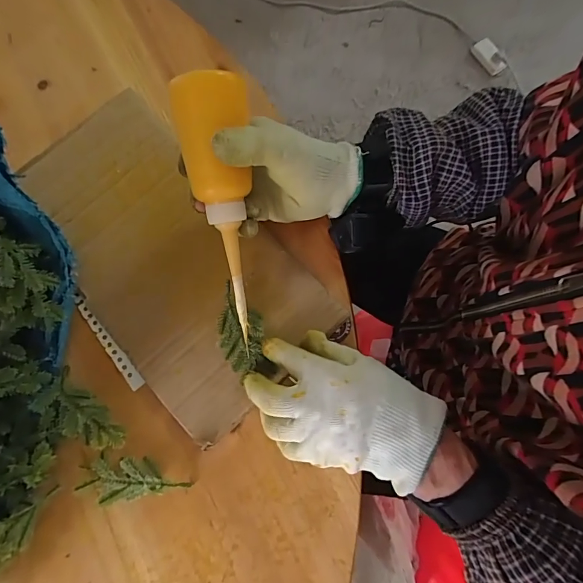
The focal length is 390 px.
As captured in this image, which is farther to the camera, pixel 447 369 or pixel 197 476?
pixel 447 369

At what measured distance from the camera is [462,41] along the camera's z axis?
48.92 inches

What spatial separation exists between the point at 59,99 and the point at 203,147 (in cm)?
26.4

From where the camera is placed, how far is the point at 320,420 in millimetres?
266

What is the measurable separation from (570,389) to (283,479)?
0.215m

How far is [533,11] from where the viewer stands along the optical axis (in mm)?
1301

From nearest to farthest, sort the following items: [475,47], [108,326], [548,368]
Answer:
[548,368]
[108,326]
[475,47]

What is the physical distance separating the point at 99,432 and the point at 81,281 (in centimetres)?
13.7

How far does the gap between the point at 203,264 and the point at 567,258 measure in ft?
0.914

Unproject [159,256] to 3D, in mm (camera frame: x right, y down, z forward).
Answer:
(-124, -33, 365)

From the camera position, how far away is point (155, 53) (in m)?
0.420

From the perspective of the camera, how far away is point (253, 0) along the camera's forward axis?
1351mm

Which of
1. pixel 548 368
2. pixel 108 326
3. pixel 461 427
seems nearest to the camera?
pixel 548 368

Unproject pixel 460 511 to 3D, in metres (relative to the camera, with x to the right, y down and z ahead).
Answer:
(0.112, 0.145, 0.257)

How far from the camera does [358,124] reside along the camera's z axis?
1.213 meters

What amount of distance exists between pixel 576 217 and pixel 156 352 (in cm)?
33.4

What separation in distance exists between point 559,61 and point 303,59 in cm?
77.4

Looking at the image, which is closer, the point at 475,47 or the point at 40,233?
the point at 40,233

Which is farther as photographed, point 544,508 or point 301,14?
point 301,14

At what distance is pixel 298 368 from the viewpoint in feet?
0.949

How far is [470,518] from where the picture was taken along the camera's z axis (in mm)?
256

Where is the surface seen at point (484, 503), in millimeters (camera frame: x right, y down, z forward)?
(126, 138, 254)

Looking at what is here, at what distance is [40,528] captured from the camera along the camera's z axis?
1.053 feet
